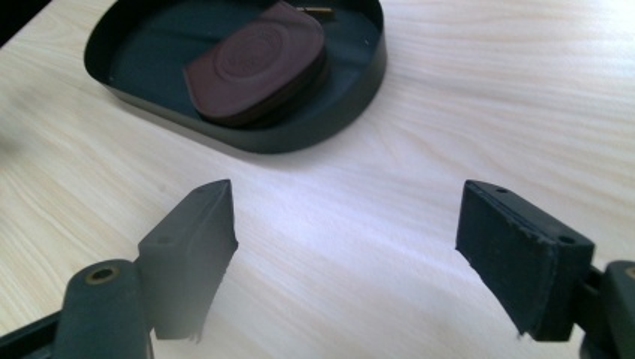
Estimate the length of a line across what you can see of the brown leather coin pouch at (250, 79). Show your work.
Real size ≈ 10.3 cm
Endpoints: (201, 113), (322, 30)
Size in pixels = sqrt((322 - 201)^2 + (113 - 30)^2) = 147 px
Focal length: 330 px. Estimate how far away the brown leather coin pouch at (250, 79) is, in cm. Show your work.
Depth = focal length * real size / size in pixels = 330 * 10.3 / 147 = 23.1 cm
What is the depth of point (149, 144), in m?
0.267
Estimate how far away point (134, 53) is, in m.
0.333
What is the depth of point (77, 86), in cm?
33.7
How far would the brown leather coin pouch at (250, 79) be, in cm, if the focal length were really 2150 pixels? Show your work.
Depth = focal length * real size / size in pixels = 2150 * 10.3 / 147 = 150.6 cm
